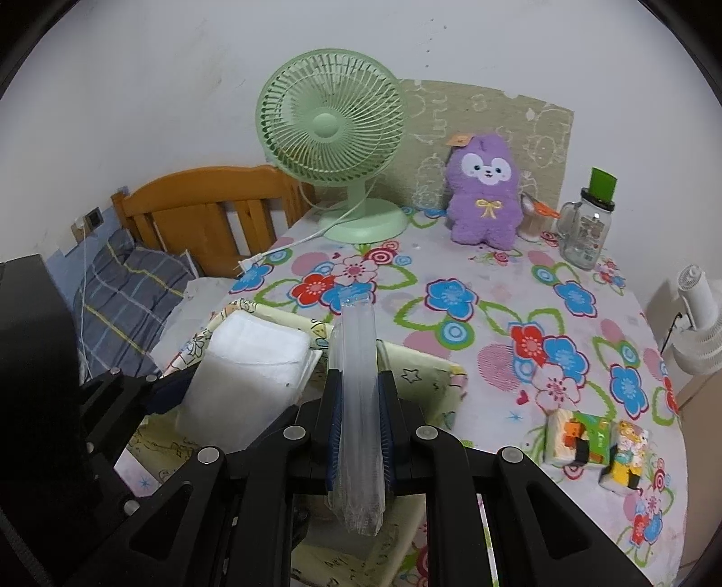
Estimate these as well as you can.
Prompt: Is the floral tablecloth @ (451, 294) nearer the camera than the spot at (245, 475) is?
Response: no

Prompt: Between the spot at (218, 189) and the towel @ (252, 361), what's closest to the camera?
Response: towel @ (252, 361)

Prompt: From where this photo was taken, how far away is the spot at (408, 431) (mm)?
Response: 82

